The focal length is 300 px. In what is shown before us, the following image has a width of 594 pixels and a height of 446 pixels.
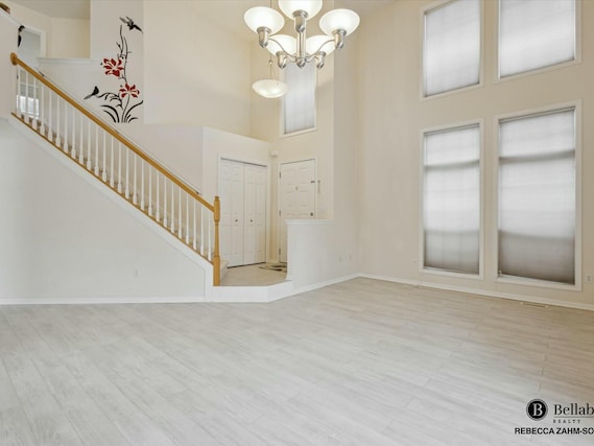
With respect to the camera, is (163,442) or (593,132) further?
(593,132)

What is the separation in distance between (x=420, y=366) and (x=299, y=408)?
125cm

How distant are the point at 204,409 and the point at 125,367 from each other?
105 cm

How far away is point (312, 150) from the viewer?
6550 mm

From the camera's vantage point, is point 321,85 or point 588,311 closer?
point 588,311

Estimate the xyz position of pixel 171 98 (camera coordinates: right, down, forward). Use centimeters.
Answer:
(-271, -269, 661)

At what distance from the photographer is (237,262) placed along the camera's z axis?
22.3 ft

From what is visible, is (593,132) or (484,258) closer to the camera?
(593,132)

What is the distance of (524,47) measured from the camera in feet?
15.7

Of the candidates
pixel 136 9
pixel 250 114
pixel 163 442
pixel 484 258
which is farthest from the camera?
pixel 250 114

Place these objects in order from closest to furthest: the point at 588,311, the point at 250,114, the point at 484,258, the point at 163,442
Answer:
the point at 163,442 → the point at 588,311 → the point at 484,258 → the point at 250,114

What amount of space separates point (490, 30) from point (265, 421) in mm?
6483

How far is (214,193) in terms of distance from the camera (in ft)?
20.7

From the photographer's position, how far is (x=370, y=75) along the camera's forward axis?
652cm

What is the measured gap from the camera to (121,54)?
6.07m

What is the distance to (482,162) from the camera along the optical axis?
16.8ft

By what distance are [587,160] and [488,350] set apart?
3.33 metres

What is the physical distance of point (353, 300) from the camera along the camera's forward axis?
4837 millimetres

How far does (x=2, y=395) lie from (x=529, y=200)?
6.54 m

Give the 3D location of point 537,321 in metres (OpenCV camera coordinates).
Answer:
(3.08, 1.26, 3.84)

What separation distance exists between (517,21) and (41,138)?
7.64m

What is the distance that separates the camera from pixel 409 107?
5971mm

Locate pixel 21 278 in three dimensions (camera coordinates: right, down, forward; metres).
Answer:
(-4.11, 0.82, 4.58)
